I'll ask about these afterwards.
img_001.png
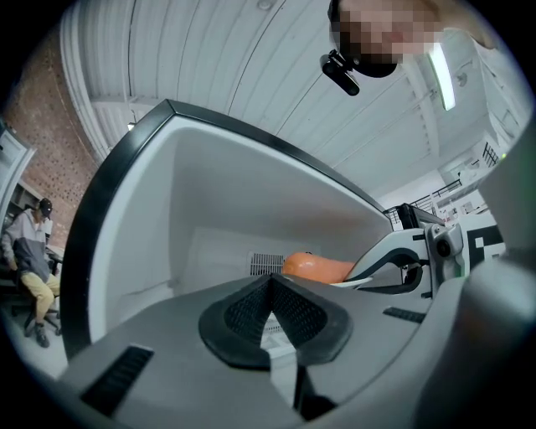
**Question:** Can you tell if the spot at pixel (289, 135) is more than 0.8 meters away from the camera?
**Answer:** Yes

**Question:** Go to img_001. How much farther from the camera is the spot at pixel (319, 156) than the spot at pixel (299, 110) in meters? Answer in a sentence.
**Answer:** My estimate is 0.70 meters.

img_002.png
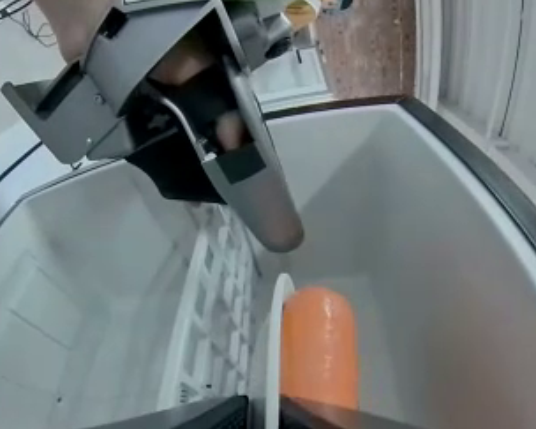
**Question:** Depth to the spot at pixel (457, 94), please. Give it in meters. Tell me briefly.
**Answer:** Roughly 2.38 meters from the viewpoint.

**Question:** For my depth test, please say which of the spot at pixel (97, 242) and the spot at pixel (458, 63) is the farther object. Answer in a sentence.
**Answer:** The spot at pixel (458, 63) is farther.

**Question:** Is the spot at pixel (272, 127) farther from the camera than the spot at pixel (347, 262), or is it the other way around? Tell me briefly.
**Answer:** The spot at pixel (347, 262), by depth.

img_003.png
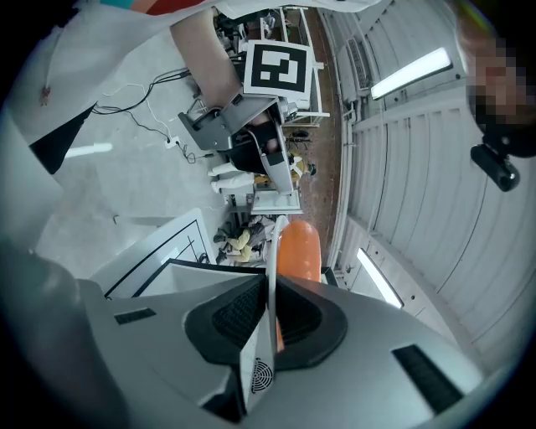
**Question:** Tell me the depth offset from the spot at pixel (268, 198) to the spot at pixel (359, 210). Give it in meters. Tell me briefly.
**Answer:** By about 0.35 meters.

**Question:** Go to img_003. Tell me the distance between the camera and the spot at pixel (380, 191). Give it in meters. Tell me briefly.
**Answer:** Somewhere near 1.77 meters.

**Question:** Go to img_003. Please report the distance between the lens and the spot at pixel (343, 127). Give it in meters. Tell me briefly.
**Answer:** 2.03 meters, roughly.

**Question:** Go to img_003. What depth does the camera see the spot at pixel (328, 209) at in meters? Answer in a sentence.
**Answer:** The camera is 2.92 meters from the spot at pixel (328, 209).

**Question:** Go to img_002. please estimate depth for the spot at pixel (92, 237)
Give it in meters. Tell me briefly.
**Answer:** Somewhere near 0.28 meters.

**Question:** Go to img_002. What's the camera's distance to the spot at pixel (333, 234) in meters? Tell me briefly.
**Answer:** Depth: 0.28 meters.

